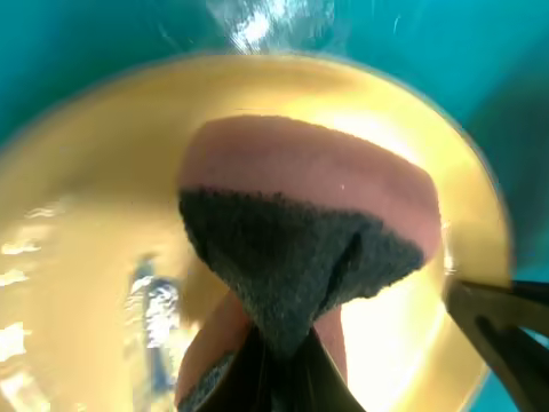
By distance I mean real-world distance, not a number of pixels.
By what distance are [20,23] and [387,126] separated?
0.359ft

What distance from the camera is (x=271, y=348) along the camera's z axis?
0.077 meters

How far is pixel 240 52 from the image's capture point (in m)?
0.110

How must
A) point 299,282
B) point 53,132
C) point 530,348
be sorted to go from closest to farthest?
1. point 299,282
2. point 53,132
3. point 530,348

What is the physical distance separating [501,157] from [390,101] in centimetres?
5.4

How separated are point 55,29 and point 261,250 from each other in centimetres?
8.0

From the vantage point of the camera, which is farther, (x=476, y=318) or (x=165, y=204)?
(x=476, y=318)

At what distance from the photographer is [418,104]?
0.415 ft

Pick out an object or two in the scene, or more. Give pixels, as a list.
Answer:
- sponge (307,229)

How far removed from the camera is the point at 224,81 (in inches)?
4.39

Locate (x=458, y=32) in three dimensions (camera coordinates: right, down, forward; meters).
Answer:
(0.061, -0.057, 0.121)

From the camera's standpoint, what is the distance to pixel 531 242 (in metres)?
0.158

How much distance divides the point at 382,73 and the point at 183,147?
0.068m

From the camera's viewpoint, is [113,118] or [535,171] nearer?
[113,118]

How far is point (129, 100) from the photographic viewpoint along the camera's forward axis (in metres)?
0.107

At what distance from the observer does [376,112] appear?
0.122m

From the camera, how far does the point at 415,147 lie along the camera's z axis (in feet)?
0.421

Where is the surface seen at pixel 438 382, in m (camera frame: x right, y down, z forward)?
(0.073, 0.079, 0.163)
